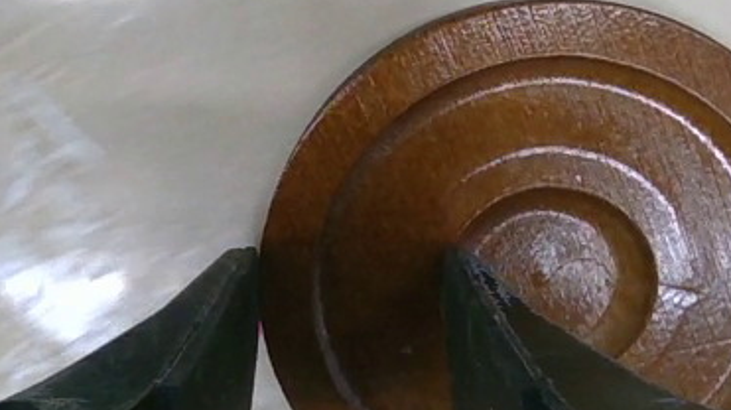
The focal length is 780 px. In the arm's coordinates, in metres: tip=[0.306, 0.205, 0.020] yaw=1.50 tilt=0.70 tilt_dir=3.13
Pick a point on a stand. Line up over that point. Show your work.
Stand: pixel (395, 164)
Spot straight below the gripper: (353, 267)
Error right in the picture ≈ 0.008 m
Error up in the picture ≈ 0.021 m
Picture right, in the arm's axes = (cos(yaw), sin(yaw)) = (cos(1.50), sin(1.50)) = (0.071, 0.997)
Picture up, in the arm's axes = (-sin(yaw), cos(yaw)) = (-0.997, 0.071)
Move = error right * picture right + error up * picture up = 0.008 * (0.071, 0.997) + 0.021 * (-0.997, 0.071) = (-0.020, 0.009) m
New position = tip + move = (0.306, 0.205) + (-0.020, 0.009) = (0.286, 0.214) m
Distance to move = sqrt((-0.020)^2 + 0.009^2) = 0.022 m
Already lined up (within 0.02 m)? 0.022 >= 0.02, so no
